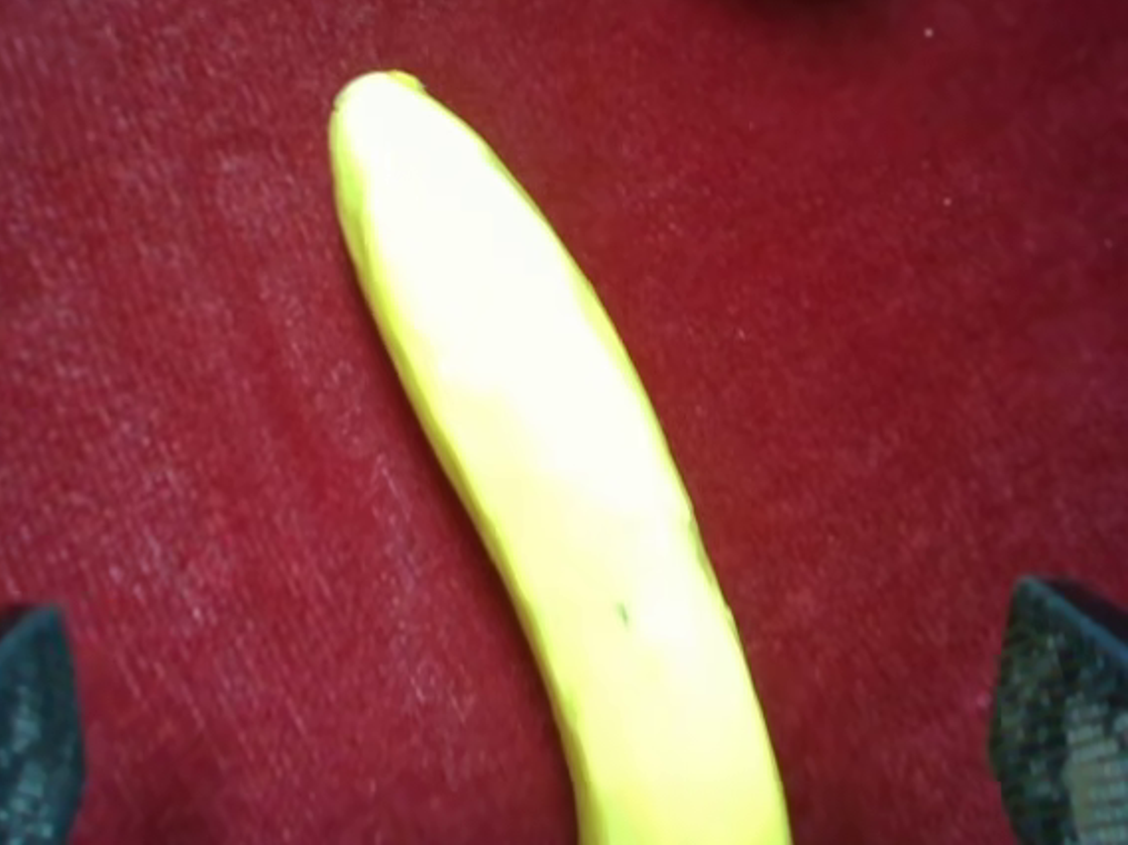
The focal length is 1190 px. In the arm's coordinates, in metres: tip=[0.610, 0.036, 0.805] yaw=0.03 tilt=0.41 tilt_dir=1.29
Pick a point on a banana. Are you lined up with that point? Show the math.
Banana: at (534, 469)
Spot straight below the gripper: (451, 554)
Error right in the image ≈ 0.010 m
Error up in the image ≈ 0.018 m
Image right, in the arm's axes = (cos(yaw), sin(yaw)) = (cos(0.03), sin(0.03)) = (1.000, 0.030)
Image up, in the arm's axes = (-sin(yaw), cos(yaw)) = (-0.030, 1.000)
Move = error right × image right + error up × image up = 0.010 × (1.000, 0.030) + 0.018 × (-0.030, 1.000) = (0.009, 0.018) m
Target = tip + move = (0.610, 0.036) + (0.009, 0.018) = (0.619, 0.054) m
Length of the move = √(0.009² + 0.018²) = 0.02012 m
Lined up (within 0.02 m)? 0.02012 ≥ 0.02, so no
